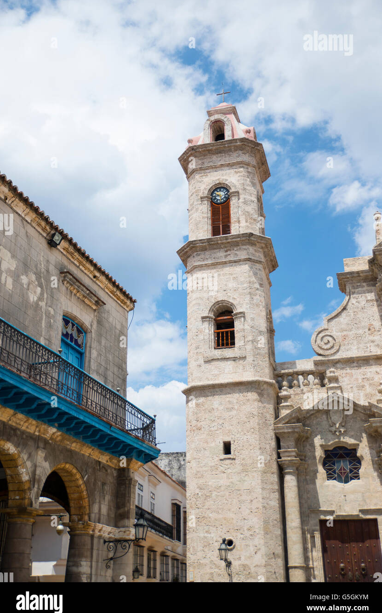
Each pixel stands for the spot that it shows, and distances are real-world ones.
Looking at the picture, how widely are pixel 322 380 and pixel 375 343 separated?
7.21 ft

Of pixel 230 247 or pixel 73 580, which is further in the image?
pixel 230 247

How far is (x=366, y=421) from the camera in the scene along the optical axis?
19.4 metres

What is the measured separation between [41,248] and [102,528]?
252 inches

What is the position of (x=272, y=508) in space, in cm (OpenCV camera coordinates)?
(243, 603, 1819)

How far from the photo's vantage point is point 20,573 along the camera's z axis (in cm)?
1061

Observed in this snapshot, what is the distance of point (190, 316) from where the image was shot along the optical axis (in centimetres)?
2169

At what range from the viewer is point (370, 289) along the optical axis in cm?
2150

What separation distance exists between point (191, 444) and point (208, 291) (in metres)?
5.39

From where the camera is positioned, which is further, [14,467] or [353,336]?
[353,336]

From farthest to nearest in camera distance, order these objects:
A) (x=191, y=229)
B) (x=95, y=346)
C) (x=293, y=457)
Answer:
(x=191, y=229) > (x=293, y=457) > (x=95, y=346)

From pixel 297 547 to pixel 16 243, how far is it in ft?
39.2

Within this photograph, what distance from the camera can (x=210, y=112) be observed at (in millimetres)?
25558

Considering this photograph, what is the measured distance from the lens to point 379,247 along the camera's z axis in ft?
67.7

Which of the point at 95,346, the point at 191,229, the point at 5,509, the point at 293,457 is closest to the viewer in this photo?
the point at 5,509

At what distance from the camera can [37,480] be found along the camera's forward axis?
11481 mm

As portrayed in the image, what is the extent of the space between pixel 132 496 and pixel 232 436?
5.20 m

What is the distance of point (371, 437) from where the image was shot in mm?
19129

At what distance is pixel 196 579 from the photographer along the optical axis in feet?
58.5

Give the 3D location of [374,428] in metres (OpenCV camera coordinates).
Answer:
(5.63, 3.75, 18.69)

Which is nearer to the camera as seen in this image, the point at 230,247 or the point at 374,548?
the point at 374,548

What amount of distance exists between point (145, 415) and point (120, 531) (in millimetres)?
2737

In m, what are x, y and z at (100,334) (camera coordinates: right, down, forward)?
(-2.33, 0.73, 15.76)
